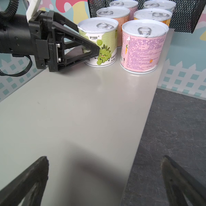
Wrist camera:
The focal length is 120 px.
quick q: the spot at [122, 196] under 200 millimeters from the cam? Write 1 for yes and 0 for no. 1
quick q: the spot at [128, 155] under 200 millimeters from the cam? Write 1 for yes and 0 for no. 1
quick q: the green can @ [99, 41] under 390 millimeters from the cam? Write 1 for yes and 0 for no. 1
